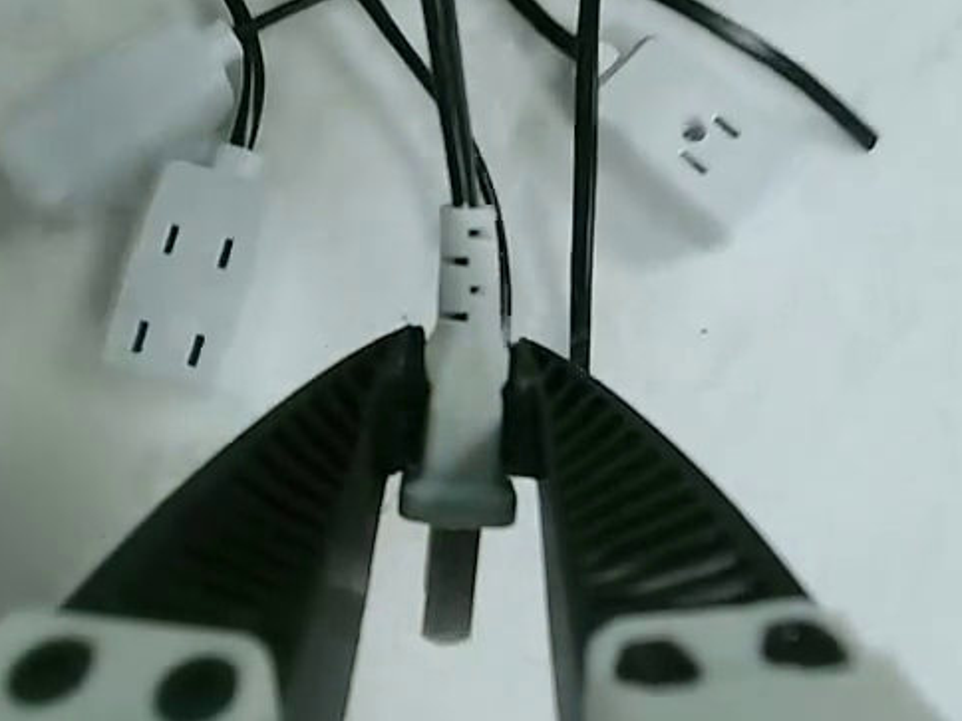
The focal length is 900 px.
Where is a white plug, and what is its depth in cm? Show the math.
Position in the image: (158, 92)
Opposite edges: (8, 181), (237, 44)
Apparent size = √((237 − 8)² + (181 − 44)²) = 267 px
Actual size ≈ 5.5 cm
Depth = focal length × actual size / apparent size = 900 × 5.5 / 267 = 18.5 cm
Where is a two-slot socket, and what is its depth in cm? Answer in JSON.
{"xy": [696, 132], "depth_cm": 21.0}
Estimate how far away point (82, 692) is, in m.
0.070
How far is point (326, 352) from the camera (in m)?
0.215
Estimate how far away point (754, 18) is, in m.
0.235
